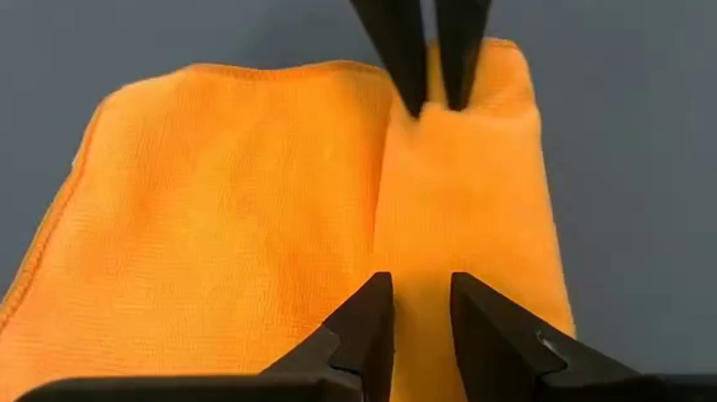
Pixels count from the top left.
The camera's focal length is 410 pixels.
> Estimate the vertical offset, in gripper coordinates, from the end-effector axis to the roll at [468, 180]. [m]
up by 0.023
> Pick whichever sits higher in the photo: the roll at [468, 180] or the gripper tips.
The roll at [468, 180].
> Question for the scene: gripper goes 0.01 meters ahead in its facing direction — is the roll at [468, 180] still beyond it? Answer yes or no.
Yes.
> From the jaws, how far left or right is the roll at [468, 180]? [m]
right by 0.017
